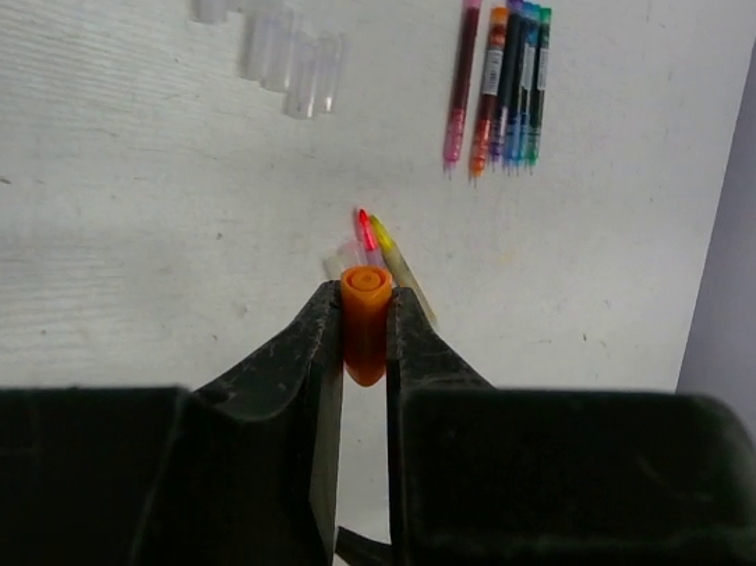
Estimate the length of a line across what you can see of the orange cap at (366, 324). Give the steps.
Actual span ≈ 3.0 cm
Opposite edges: (366, 266), (366, 385)
Apparent span = 385 - 266 = 119 px
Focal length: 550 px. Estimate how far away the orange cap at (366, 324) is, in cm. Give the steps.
Depth = focal length * actual span / apparent span = 550 * 3.0 / 119 = 13.9 cm
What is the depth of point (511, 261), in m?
0.444
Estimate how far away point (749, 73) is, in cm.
71.0
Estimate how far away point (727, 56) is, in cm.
63.3
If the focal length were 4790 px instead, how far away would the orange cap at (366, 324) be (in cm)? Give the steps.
Depth = focal length * actual span / apparent span = 4790 * 3.0 / 119 = 120.8 cm
